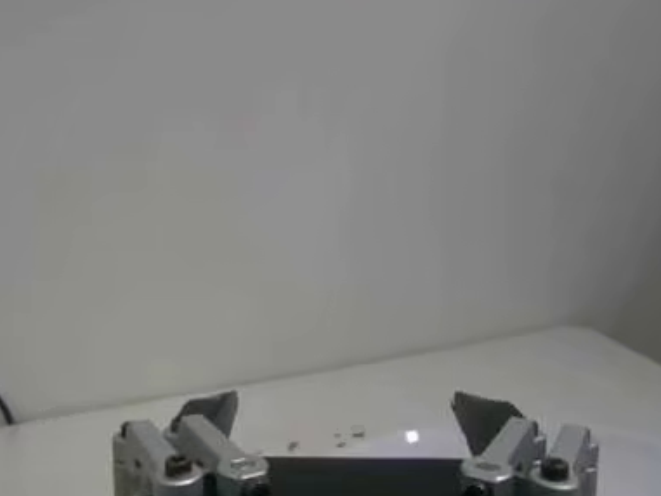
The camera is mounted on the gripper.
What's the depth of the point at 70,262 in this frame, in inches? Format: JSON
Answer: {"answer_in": 22.0}
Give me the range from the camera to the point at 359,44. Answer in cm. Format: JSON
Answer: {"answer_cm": 54.5}
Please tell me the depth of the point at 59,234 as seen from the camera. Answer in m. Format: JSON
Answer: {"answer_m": 0.557}
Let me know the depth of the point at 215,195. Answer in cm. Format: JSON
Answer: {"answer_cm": 56.1}
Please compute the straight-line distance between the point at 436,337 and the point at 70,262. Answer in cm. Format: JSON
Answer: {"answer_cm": 38.6}
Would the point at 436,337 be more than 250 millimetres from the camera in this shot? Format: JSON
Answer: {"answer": true}
